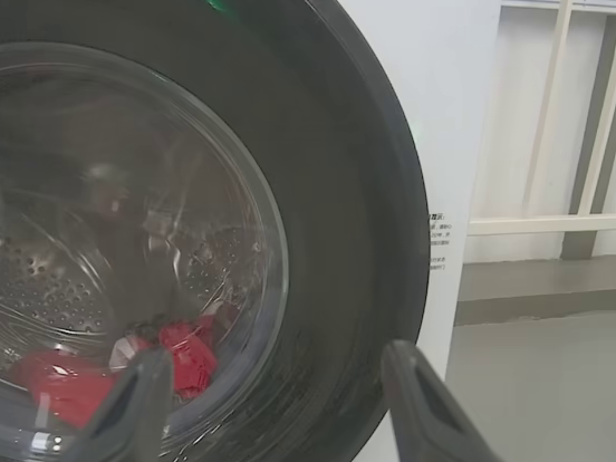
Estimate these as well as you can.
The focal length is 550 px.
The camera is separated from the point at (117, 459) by 75 millimeters.
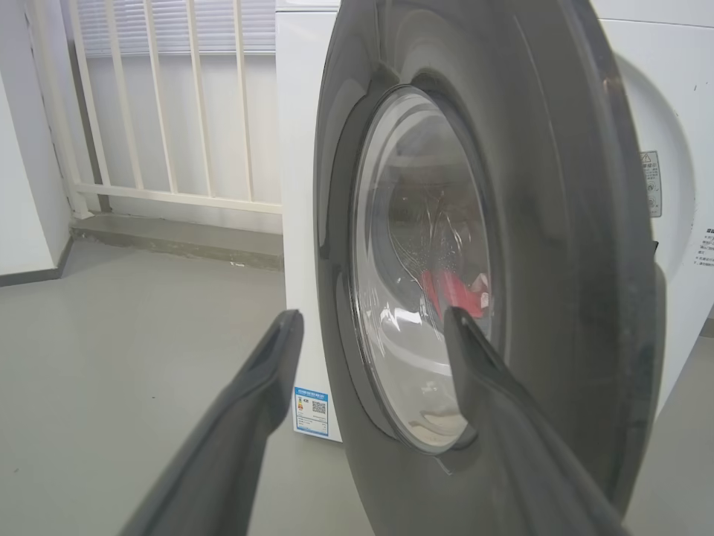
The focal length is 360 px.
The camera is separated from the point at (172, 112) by 1564 millimeters.
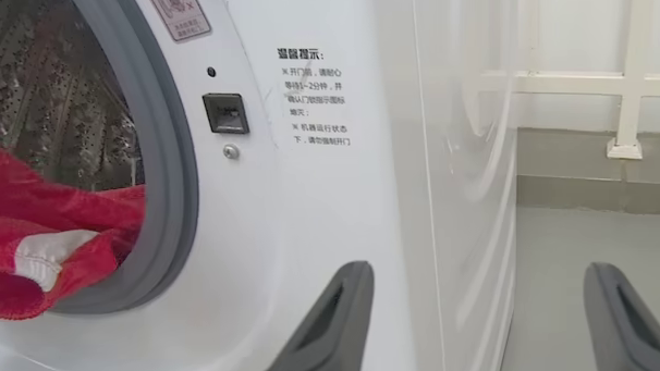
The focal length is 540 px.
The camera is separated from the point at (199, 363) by 436 millimeters.
